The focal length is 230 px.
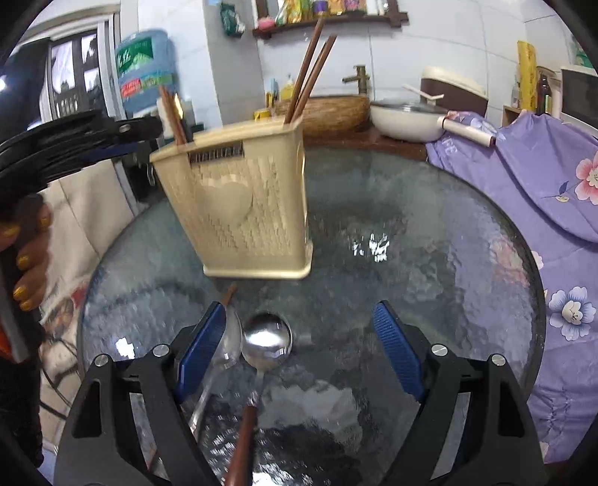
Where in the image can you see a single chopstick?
(228, 293)

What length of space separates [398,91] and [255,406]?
4.012 feet

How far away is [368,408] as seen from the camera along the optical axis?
5.35 inches

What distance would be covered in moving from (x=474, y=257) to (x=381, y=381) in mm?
206

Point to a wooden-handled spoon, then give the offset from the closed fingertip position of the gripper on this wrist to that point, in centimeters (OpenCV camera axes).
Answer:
[267,338], offset (-2.7, 4.3, 4.7)

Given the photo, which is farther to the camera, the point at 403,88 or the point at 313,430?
the point at 403,88

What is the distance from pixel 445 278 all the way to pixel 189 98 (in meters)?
1.151

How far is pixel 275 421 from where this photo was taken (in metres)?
0.135

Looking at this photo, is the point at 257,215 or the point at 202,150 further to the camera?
the point at 257,215

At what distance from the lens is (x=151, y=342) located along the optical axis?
0.649 ft

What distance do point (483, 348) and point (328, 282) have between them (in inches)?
7.12

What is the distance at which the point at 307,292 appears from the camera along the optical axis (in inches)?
9.36

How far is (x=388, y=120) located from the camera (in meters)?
0.626

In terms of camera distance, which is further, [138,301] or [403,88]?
[403,88]

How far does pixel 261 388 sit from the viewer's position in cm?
15.9

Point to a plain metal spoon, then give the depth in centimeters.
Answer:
[228, 344], 18.2 centimeters

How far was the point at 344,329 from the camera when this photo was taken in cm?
19.8

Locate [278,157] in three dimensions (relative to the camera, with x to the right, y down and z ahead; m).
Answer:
(-0.016, -0.064, 0.169)

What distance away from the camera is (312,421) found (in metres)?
0.133

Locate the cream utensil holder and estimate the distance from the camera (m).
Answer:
(243, 210), 0.204 m

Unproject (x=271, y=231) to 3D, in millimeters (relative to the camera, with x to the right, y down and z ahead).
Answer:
(-27, -9, 218)
